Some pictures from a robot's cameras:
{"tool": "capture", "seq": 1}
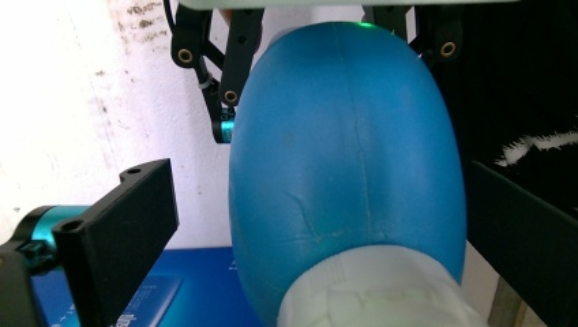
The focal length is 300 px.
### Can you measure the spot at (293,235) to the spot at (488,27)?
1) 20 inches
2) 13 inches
2

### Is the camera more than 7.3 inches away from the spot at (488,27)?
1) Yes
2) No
1

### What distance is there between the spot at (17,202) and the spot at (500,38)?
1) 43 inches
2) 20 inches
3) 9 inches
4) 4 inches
2

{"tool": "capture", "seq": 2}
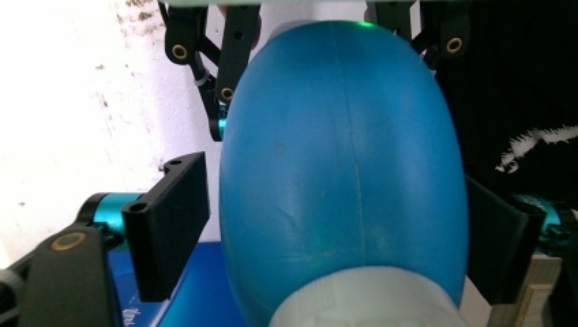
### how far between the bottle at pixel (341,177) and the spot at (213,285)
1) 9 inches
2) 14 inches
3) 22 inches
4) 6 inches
1

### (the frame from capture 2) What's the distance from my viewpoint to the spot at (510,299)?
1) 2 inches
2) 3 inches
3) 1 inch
2

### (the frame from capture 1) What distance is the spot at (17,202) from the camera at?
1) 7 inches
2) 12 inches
2

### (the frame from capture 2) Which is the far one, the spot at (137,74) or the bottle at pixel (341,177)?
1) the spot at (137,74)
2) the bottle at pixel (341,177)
1

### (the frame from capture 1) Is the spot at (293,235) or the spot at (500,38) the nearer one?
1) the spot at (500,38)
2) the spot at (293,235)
2

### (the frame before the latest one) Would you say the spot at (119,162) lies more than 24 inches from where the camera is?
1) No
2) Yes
1

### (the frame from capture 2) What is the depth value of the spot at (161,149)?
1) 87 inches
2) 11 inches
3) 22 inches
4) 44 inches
2

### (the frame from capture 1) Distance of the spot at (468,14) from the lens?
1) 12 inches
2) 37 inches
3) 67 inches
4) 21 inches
1

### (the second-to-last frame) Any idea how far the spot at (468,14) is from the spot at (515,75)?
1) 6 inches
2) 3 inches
2

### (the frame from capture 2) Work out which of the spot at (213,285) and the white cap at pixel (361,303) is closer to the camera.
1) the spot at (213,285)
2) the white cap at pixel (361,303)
2

